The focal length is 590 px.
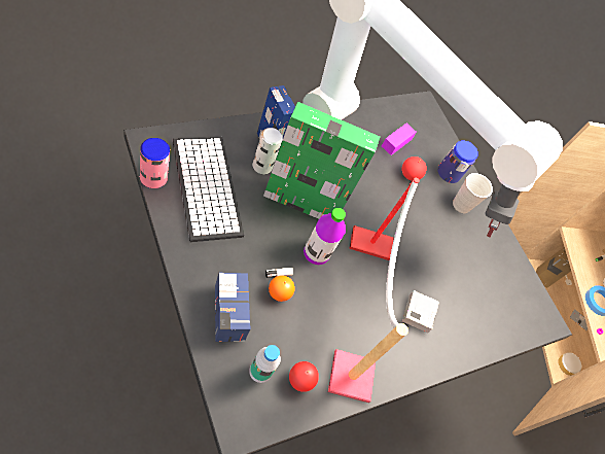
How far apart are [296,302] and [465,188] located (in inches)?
22.24

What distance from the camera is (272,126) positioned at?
151.4 cm

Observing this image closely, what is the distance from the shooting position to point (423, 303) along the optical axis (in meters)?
1.439

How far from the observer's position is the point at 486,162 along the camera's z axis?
2.804 meters

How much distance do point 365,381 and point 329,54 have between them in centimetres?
76.2

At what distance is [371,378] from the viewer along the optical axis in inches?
52.02

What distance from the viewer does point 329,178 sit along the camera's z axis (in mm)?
1381

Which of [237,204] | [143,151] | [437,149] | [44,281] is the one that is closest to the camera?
[143,151]

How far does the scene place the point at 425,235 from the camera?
1582mm

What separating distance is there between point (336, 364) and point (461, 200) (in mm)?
603

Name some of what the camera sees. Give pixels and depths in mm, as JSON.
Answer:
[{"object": "cup", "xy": [467, 198], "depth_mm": 1589}, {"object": "block", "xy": [398, 139], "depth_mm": 1686}, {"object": "box", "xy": [319, 162], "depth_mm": 1346}, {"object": "bottle", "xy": [325, 237], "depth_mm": 1344}]

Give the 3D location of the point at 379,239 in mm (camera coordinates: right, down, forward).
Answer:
(198, 32, 1519)

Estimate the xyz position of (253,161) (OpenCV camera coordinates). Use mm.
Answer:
(-127, -171, 1541)

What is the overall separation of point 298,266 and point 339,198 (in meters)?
0.192

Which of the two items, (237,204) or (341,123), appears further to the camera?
(237,204)

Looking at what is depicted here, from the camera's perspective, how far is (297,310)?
1.378 meters

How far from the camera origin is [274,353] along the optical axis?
1.175m

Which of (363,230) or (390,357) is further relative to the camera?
(363,230)
